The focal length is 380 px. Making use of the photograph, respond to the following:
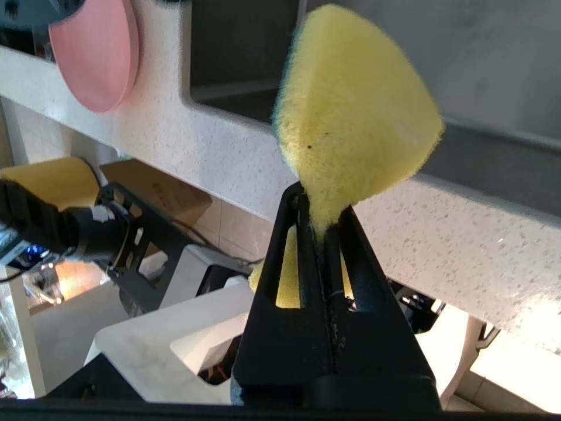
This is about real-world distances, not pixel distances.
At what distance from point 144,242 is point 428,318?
2.668 ft

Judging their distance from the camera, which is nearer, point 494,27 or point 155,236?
point 494,27

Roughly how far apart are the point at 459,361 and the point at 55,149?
2.718 meters

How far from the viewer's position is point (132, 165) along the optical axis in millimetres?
1544

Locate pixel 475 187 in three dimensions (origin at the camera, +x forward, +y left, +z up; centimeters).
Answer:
(30.6, -15.9, 1.9)

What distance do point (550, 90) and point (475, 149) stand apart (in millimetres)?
109

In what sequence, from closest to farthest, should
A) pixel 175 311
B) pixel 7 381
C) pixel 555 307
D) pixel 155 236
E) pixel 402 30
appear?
1. pixel 555 307
2. pixel 175 311
3. pixel 402 30
4. pixel 155 236
5. pixel 7 381

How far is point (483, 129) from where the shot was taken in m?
0.460

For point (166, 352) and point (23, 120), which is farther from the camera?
point (23, 120)

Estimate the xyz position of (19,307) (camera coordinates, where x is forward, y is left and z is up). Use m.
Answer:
(1.254, 0.878, -0.326)

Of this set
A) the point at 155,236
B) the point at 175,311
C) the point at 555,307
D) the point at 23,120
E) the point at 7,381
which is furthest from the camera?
the point at 23,120

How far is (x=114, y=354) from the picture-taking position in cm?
29.7

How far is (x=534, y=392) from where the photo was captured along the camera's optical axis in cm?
115.7

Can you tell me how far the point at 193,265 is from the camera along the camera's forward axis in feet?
1.786

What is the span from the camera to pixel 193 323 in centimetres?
38.4

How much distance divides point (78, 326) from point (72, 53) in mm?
1592

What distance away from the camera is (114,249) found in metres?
0.603

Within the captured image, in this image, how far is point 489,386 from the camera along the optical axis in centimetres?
123.3

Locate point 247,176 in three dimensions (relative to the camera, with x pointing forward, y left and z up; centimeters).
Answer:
(43.1, 3.8, 3.8)

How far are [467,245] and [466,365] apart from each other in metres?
0.882

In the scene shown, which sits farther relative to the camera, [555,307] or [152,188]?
[152,188]

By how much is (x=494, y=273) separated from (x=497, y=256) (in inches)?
0.57

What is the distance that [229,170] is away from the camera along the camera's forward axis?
445 millimetres
